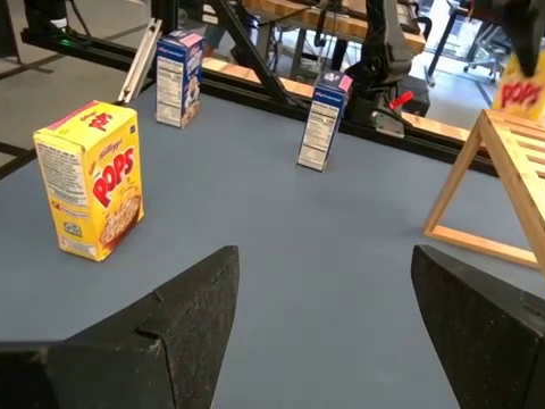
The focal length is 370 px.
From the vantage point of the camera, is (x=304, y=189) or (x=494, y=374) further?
(x=304, y=189)

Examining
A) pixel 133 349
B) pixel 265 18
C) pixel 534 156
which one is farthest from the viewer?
pixel 265 18

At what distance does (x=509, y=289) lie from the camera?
0.07 metres

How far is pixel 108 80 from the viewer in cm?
228.0

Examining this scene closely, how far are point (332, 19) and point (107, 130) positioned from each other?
1276 mm

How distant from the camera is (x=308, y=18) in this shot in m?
1.38

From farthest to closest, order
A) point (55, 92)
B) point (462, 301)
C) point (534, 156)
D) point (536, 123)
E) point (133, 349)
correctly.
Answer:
point (55, 92) > point (536, 123) > point (534, 156) > point (462, 301) > point (133, 349)

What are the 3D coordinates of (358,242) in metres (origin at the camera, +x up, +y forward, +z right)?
(-0.044, 0.419, 0.099)

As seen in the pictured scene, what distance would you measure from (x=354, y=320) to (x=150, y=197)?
0.26 m

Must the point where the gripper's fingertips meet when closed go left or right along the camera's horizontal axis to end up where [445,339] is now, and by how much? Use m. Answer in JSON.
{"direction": "right", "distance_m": 0.023}

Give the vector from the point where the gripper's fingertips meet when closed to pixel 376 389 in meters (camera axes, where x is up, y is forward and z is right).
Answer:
(-0.129, 0.178, 0.064)

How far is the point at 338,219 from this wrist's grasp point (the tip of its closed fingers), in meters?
0.34

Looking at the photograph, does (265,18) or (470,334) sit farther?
(265,18)

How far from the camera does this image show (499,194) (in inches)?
21.97

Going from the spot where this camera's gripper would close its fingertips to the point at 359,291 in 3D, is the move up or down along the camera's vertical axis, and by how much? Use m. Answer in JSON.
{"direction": "down", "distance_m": 0.069}

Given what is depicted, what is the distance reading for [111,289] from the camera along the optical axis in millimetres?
324

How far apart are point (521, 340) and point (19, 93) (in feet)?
7.88

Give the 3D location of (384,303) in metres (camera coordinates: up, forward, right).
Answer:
(-0.097, 0.355, 0.110)

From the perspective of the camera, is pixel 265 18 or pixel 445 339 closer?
pixel 445 339

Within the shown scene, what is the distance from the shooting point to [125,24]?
2.94 metres

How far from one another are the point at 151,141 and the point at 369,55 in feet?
1.20

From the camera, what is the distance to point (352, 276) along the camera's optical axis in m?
0.38

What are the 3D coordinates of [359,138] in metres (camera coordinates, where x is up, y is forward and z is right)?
(0.115, 0.628, 0.151)

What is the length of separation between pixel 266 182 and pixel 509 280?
1.027ft

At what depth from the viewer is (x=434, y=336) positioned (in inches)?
3.56

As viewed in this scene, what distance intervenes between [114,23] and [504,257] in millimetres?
3245

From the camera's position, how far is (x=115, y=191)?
12.98 inches
